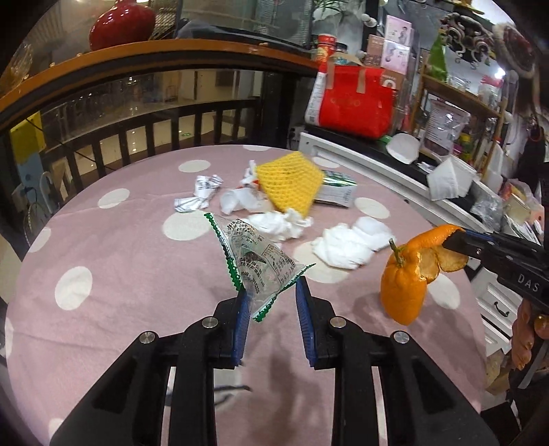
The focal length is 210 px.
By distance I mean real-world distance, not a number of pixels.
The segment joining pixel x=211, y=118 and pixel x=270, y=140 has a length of 40cm.
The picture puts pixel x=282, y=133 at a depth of 121cm.
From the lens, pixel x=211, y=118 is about 104cm away.
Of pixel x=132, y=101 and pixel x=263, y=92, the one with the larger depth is pixel x=263, y=92.
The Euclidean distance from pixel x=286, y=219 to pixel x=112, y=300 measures 22cm.
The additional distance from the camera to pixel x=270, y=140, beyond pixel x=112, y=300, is 107cm.
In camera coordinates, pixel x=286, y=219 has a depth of 25cm.
